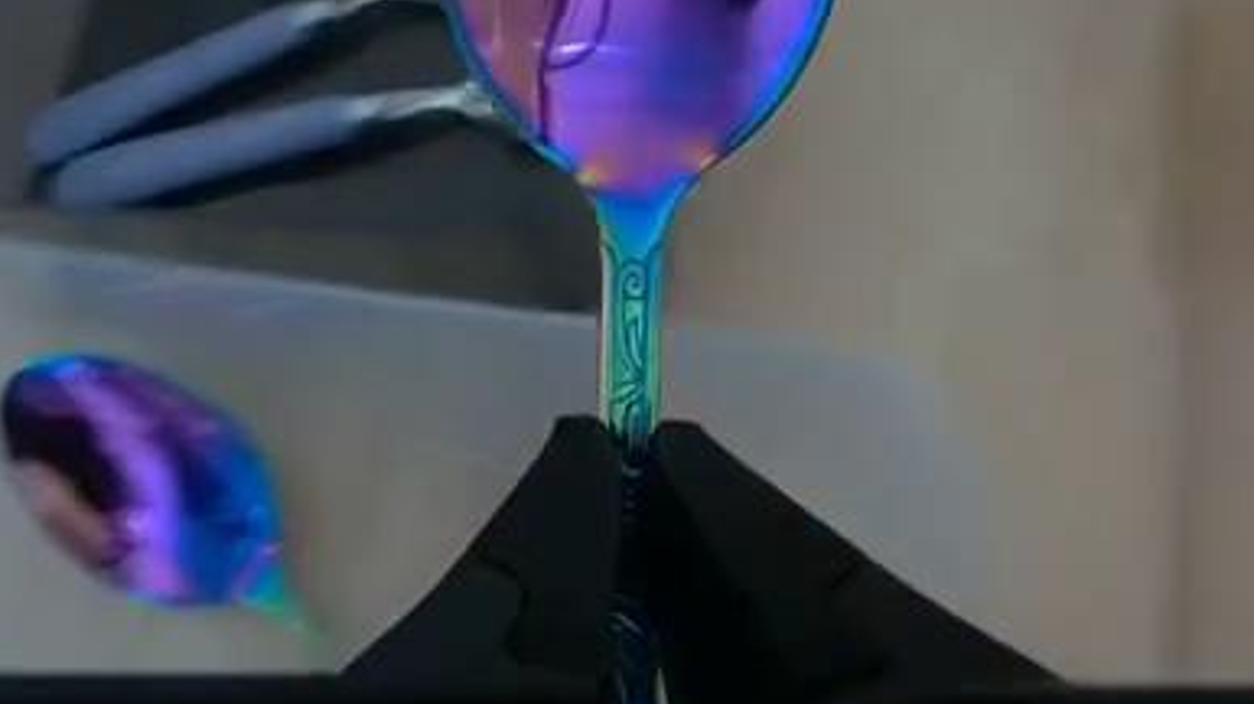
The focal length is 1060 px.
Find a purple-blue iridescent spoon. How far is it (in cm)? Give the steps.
Pixel: (135, 464)
Endpoints: (1, 409), (282, 560)
Apparent span = sqrt((282 - 1)^2 + (560 - 409)^2) = 319 px
True span: about 6.5 cm
Depth = focal length * true span / apparent span = 1060 * 6.5 / 319 = 21.6 cm
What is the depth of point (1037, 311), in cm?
22.4
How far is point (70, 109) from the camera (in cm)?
27.8
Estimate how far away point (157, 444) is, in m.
0.212
